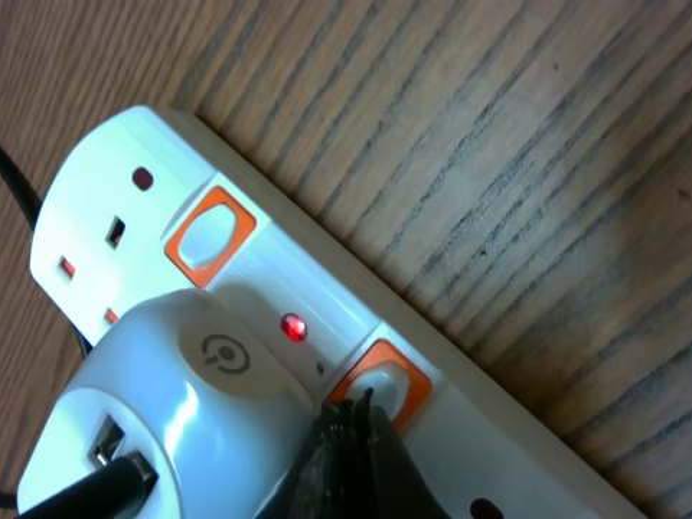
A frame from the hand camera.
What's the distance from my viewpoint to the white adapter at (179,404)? 7.8 cm.
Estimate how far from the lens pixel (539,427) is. 10.3 cm.
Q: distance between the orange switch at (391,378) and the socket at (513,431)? 2.7 cm.
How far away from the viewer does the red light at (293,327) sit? 10.6 cm.
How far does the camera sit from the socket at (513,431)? 9.5 cm.
